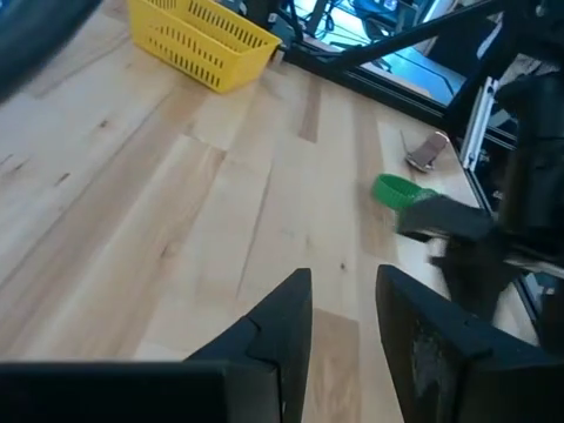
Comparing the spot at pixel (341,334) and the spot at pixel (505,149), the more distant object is the spot at pixel (505,149).
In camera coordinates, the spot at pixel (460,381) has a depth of 57 mm.
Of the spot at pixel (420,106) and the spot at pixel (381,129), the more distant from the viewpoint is the spot at pixel (420,106).
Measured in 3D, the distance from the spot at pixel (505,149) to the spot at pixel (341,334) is 549 mm.
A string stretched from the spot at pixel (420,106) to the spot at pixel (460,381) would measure 639 mm.
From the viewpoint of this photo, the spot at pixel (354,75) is 608 mm away.
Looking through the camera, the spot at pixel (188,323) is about 228 mm away.
